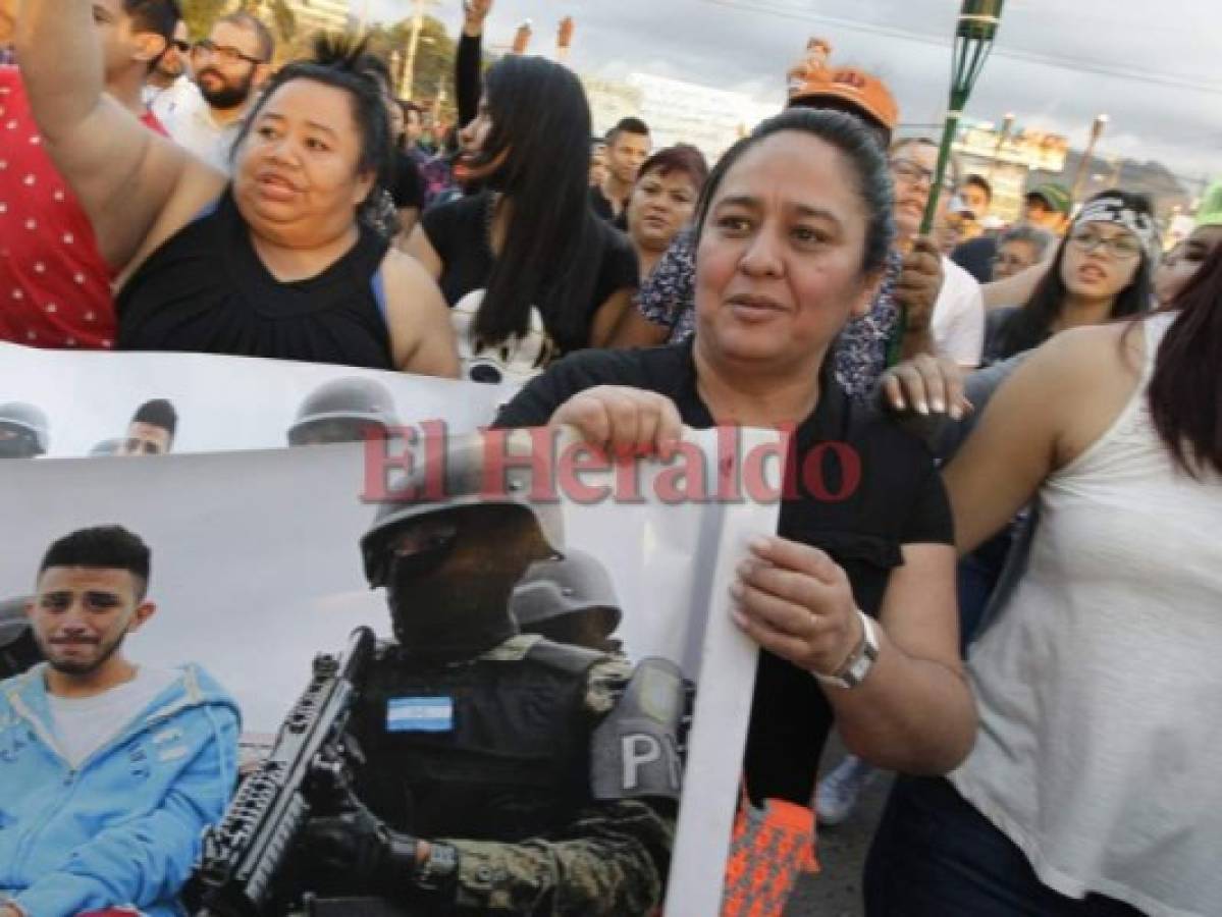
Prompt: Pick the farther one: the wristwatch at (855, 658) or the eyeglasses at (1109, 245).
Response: The eyeglasses

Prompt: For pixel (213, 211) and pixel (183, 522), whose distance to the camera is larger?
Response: Pixel (213, 211)

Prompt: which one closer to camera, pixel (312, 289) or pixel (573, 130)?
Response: Pixel (312, 289)

